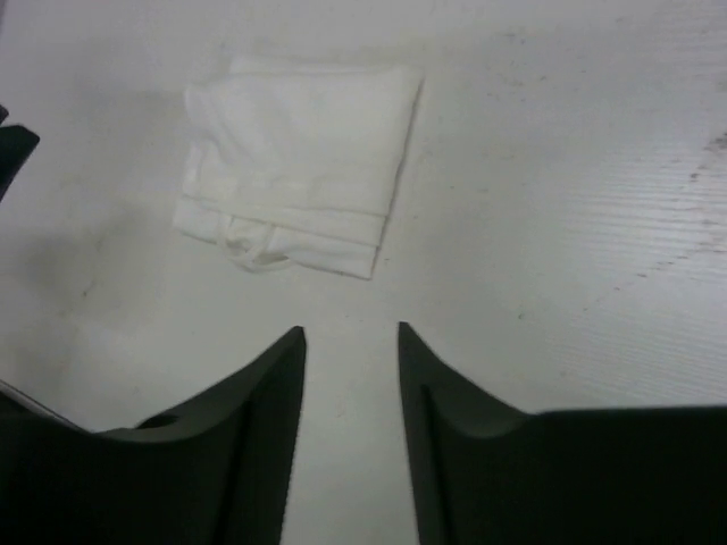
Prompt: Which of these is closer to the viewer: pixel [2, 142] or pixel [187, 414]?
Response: pixel [187, 414]

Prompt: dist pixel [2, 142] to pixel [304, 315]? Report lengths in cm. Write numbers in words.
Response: twenty centimetres

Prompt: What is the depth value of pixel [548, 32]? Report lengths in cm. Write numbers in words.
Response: twenty-three centimetres

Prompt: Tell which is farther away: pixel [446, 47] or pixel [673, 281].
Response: pixel [446, 47]

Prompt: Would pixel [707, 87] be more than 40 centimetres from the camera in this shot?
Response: no

